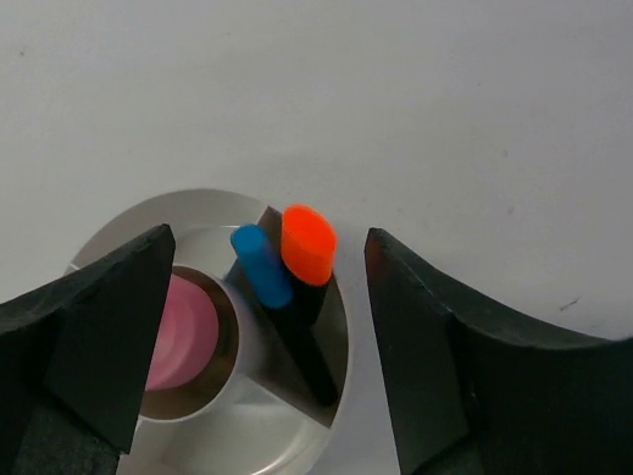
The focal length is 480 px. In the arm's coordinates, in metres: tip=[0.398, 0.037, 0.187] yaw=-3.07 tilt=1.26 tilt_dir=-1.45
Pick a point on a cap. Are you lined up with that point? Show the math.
Cap: at (307, 243)
Going straight down, the gripper lands at: (292, 274)
Offset right in the image ~ 0.009 m
Offset up in the image ~ 0.009 m
Image right, in the arm's axes = (cos(yaw), sin(yaw)) = (cos(-3.07), sin(-3.07)) = (-0.997, -0.072)
Image up, in the arm's axes = (-sin(yaw), cos(yaw)) = (0.072, -0.997)
Move = offset right * image right + offset up * image up = 0.009 * (-0.997, -0.072) + 0.009 * (0.072, -0.997) = (-0.008, -0.010) m
Goal = tip + move = (0.398, 0.037) + (-0.008, -0.010) = (0.390, 0.027) m
Length of the move = sqrt((-0.008)**2 + (-0.010)**2) = 0.013 m
Lined up (within 0.02 m)? 0.013 < 0.02, so yes
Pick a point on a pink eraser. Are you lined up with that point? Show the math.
Pink eraser: at (185, 341)
Going straight down, the gripper lands at: (292, 274)
Offset right in the image ~ -0.031 m
Offset up in the image ~ -0.028 m
Image right, in the arm's axes = (cos(yaw), sin(yaw)) = (cos(-3.07), sin(-3.07)) = (-0.997, -0.072)
Image up, in the arm's axes = (-sin(yaw), cos(yaw)) = (0.072, -0.997)
Move = offset right * image right + offset up * image up = -0.031 * (-0.997, -0.072) + (-0.028) * (0.072, -0.997) = (0.029, 0.030) m
Goal = tip + move = (0.398, 0.037) + (0.029, 0.030) = (0.427, 0.067) m
Length of the move = sqrt(0.029**2 + 0.030**2) = 0.042 m
Lined up (within 0.02 m)? 0.042 >= 0.02, so no
